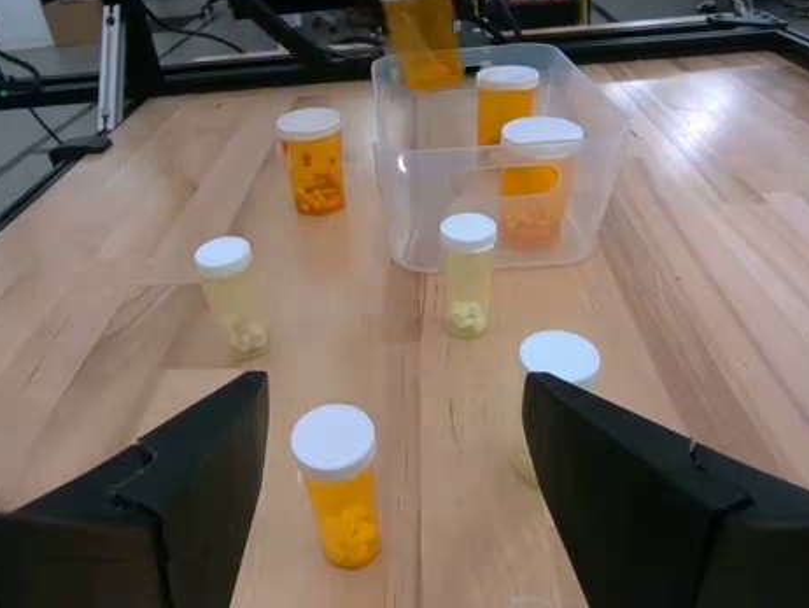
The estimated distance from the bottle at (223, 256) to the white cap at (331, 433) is 12 centimetres.
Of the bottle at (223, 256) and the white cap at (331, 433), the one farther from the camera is the bottle.
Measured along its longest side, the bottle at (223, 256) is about 6 centimetres.
